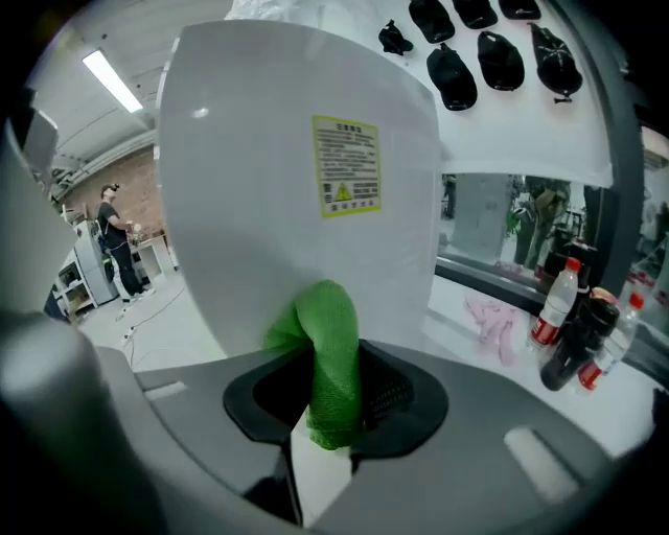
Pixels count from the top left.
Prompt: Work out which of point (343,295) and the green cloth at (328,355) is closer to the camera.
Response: The closer one is the green cloth at (328,355).

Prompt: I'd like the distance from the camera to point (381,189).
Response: It's roughly 4.7 inches from the lens.

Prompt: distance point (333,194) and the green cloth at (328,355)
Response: Looks like 4.0 inches.

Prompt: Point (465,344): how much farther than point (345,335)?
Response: Around 7.3 inches deeper.

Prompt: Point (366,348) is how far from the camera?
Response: I'd say 3.3 inches.

